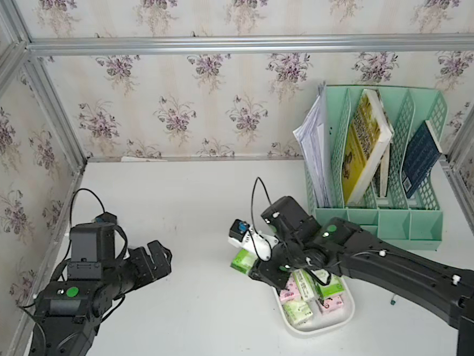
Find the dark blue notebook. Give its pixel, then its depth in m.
(423, 152), 1.061 m
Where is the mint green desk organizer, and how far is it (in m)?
(388, 206), 1.116 m
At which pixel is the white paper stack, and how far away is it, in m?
(311, 133), 0.879 m
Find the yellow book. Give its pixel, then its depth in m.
(370, 132), 0.961 m
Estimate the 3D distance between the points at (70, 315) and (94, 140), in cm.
82.5
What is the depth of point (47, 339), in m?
0.477
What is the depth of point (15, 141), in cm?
95.8
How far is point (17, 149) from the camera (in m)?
0.965
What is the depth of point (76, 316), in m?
0.499
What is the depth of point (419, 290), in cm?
50.0
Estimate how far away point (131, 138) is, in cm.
121.0
